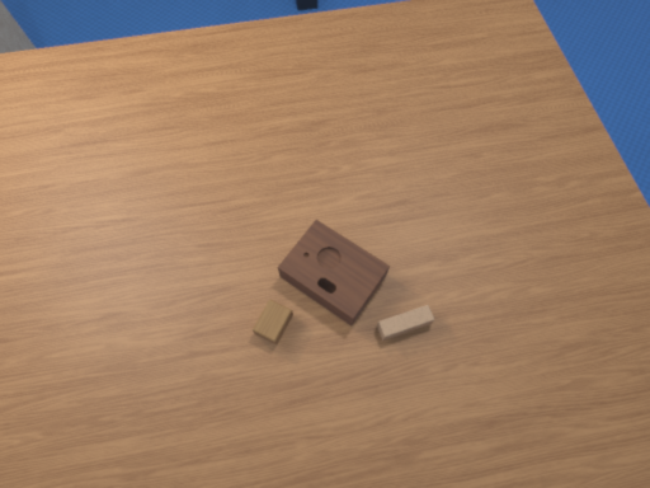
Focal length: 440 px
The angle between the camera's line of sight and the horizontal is 66°.
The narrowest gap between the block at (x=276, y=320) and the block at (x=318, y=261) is 0.028 m.
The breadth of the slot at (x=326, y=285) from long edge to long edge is 0.013 m.
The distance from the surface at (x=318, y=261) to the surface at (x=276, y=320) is 0.083 m.
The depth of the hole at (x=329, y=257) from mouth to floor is 0.006 m.
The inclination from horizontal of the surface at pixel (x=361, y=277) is 0°.
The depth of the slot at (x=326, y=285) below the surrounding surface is 0.019 m.
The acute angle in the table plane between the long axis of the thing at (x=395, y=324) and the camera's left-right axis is 19°.
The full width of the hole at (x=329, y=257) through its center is 0.028 m.
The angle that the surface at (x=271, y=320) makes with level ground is 0°.
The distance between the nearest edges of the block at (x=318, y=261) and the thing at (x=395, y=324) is 0.023 m.
